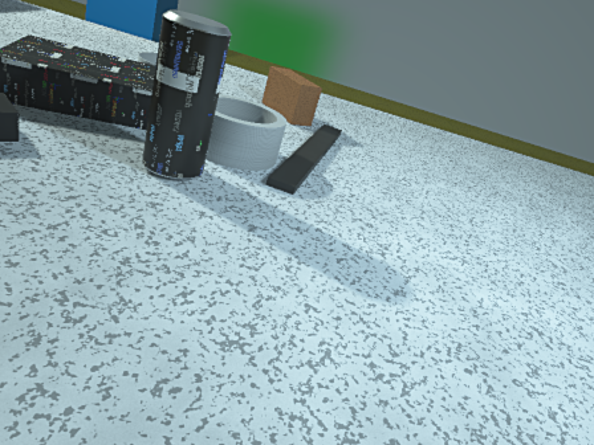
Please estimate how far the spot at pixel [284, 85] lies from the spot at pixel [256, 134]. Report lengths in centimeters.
24.8 centimetres.

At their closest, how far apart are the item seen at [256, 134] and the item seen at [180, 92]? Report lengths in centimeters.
2.2 centimetres.

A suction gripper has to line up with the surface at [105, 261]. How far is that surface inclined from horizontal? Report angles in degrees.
0 degrees.

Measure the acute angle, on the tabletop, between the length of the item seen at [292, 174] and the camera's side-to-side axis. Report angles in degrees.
75 degrees.

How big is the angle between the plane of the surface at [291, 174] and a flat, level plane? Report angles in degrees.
0 degrees.

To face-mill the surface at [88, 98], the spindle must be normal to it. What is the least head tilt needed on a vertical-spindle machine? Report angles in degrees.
90 degrees.

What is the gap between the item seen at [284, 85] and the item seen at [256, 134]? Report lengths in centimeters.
13.1 centimetres.

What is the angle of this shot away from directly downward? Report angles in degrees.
63 degrees.

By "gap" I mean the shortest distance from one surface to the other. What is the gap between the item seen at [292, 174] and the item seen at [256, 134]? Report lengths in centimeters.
0.9 centimetres.

